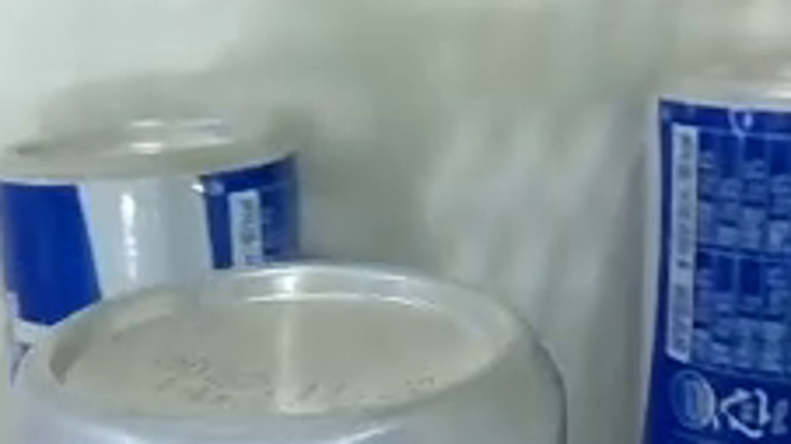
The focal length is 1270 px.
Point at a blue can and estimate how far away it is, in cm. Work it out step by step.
Pixel: (141, 201)
Edge pixels: (1, 261), (291, 149)
Apparent size = sqrt((291 - 1)^2 + (261 - 149)^2) = 311 px
True size ≈ 4.9 cm
Distance from the camera = focal length * true size / apparent size = 1270 * 4.9 / 311 = 20.0 cm
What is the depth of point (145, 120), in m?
0.235
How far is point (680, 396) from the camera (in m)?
0.194
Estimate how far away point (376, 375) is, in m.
0.111
